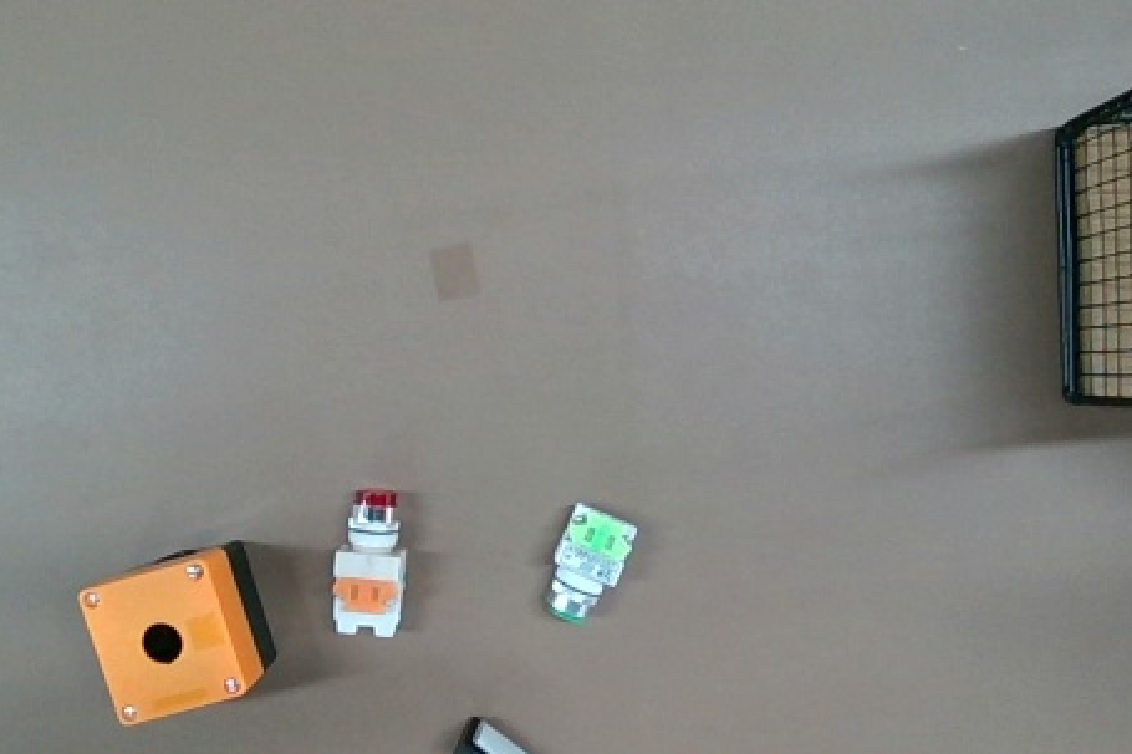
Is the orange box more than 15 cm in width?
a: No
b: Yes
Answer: a
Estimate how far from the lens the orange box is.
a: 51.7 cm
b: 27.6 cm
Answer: a
